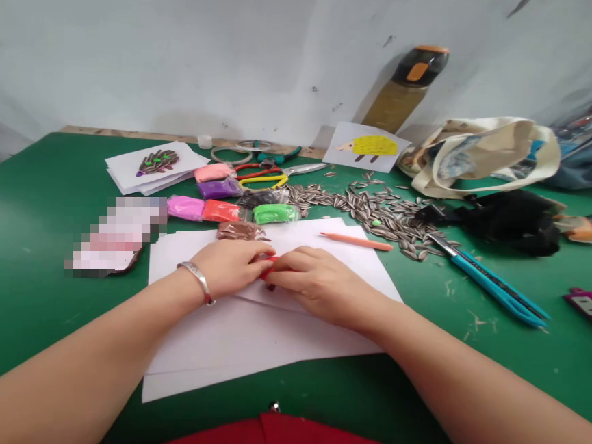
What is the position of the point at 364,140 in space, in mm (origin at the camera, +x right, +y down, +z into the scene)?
(136, -220, 460)

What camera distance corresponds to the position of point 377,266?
331mm

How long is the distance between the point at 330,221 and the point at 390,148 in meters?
0.26

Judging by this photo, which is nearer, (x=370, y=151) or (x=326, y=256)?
(x=326, y=256)

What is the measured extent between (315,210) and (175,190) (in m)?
0.25

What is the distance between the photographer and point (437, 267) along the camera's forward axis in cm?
35.5

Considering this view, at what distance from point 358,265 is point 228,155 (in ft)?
1.28

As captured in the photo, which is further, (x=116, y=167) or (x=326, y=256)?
(x=116, y=167)

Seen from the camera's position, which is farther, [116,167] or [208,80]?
[208,80]

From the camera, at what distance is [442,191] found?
459 millimetres

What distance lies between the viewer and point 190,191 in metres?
0.35

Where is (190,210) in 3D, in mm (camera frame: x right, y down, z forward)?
(-159, -23, 299)

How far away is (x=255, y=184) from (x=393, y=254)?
280mm

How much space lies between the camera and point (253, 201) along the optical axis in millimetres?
351

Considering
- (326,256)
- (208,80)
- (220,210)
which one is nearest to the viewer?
(326,256)

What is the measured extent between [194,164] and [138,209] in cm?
15.0

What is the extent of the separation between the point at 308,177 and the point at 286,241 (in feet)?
0.68

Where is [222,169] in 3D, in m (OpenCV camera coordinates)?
(-0.141, -0.134, 0.387)

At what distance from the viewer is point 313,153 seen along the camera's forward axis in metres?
0.52

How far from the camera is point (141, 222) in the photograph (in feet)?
0.93

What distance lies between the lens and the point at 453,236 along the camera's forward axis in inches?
16.04

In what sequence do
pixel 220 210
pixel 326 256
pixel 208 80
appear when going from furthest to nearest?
pixel 208 80 → pixel 220 210 → pixel 326 256

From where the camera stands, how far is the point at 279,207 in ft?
1.09
